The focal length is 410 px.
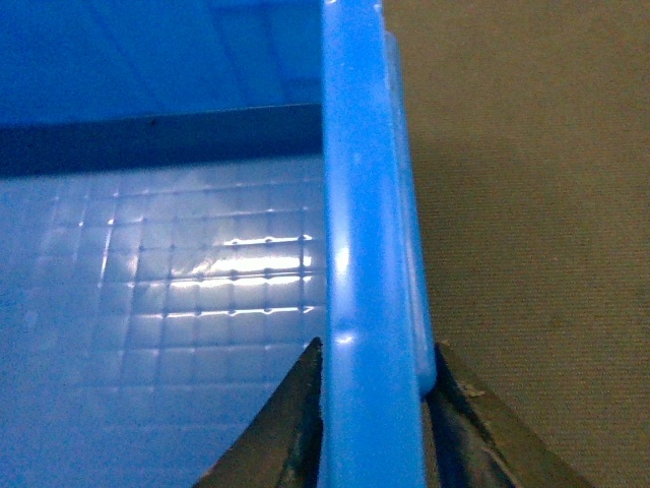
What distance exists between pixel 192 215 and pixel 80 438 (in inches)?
5.62

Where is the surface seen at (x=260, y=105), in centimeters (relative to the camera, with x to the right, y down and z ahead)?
(-5.1, -10.3, 28.3)

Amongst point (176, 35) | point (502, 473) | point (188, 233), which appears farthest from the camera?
point (188, 233)

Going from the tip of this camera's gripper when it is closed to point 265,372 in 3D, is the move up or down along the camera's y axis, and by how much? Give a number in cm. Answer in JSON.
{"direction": "down", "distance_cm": 4.4}

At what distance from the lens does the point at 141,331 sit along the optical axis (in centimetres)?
24.0

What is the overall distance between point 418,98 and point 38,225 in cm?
28.4

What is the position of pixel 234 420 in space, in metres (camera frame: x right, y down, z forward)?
(-0.053, 0.091, 0.217)

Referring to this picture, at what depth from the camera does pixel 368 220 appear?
79 millimetres

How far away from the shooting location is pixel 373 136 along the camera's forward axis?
0.084 m

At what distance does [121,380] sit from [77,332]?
43mm

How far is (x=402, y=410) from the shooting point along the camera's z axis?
0.068m

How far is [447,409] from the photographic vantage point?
0.083 m

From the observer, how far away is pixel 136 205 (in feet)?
0.891

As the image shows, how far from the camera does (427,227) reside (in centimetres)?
26.0

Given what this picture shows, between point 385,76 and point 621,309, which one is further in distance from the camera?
point 621,309

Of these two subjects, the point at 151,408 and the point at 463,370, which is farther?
the point at 151,408

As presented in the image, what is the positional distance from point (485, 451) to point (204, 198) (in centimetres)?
23.9

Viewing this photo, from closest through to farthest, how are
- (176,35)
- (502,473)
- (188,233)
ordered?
1. (502,473)
2. (176,35)
3. (188,233)

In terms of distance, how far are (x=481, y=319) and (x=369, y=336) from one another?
0.182 m

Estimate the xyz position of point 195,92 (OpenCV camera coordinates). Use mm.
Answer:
(-89, -104, 263)

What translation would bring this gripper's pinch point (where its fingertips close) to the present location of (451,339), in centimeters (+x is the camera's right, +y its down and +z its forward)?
(5.9, 2.7, 13.1)

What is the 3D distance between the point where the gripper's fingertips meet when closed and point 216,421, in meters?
0.154

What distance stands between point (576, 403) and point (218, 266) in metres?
0.215

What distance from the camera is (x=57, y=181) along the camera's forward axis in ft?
0.928

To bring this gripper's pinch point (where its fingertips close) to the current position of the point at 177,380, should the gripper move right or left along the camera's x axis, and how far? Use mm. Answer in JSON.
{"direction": "left", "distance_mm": 97}

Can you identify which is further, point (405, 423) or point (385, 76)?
point (385, 76)

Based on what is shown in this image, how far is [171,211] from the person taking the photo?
26.8cm
